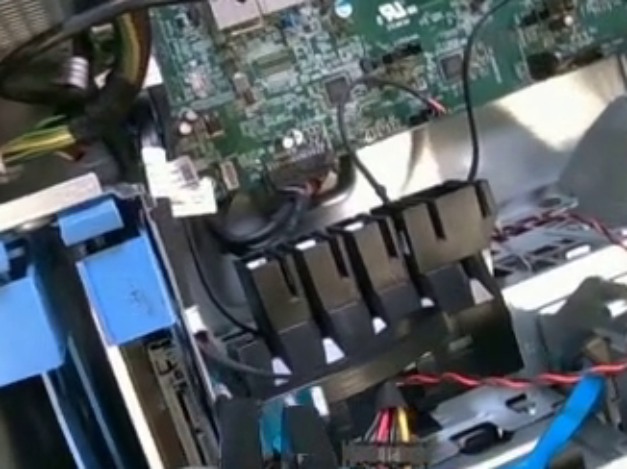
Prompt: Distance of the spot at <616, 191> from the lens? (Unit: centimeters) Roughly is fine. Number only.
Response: 33

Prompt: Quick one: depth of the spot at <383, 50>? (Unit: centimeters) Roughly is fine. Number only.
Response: 37

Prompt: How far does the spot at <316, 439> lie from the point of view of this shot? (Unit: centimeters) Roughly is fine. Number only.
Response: 13

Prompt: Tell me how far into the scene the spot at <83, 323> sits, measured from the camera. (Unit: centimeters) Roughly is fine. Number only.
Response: 23

